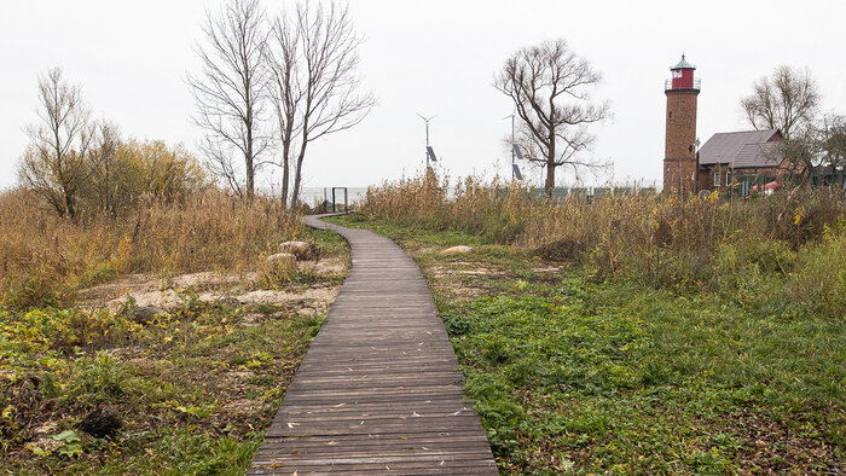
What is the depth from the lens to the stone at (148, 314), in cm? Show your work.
Opposite edges: (130, 314), (161, 313)
Physical span parallel to the image plane: about 33.2 cm
Span in pixels = sqrt((161 - 130)^2 + (314 - 313)^2) = 31 px
Focal length: about 570 px
Depth = focal length * physical span / span in pixels = 570 * 33.2 / 31 = 610.5 cm
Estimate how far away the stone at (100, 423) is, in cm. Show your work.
Opposite edges: (79, 423), (122, 423)
Physical span parallel to the image plane: about 26.3 cm
Span in pixels = 122 - 79 = 43 px
Depth = focal length * physical span / span in pixels = 570 * 26.3 / 43 = 348.6 cm
